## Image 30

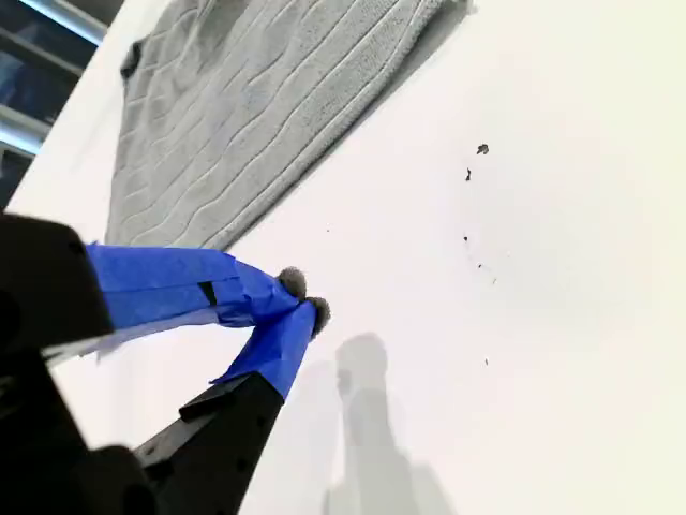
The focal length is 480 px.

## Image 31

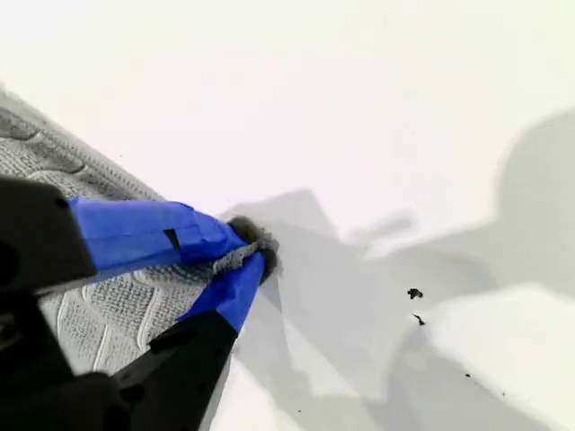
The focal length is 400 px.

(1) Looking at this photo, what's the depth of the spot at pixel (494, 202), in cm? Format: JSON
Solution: {"answer_cm": 9.5}
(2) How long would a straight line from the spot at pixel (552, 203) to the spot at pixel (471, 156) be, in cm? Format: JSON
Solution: {"answer_cm": 2.0}
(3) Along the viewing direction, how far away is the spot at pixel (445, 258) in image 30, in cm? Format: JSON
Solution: {"answer_cm": 14.1}
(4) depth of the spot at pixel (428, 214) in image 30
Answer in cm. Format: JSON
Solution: {"answer_cm": 15.0}
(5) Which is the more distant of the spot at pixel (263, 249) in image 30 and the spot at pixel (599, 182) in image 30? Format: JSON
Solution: {"answer": "spot at pixel (263, 249) in image 30"}
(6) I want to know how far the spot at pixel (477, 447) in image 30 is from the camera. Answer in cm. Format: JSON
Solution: {"answer_cm": 12.0}
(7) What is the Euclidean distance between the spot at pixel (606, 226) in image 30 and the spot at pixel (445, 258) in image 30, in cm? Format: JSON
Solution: {"answer_cm": 4.2}
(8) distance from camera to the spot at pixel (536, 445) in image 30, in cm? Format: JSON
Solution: {"answer_cm": 11.2}
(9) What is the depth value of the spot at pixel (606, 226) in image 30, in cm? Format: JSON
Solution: {"answer_cm": 11.5}
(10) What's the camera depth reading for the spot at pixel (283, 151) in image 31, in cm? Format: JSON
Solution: {"answer_cm": 11.9}
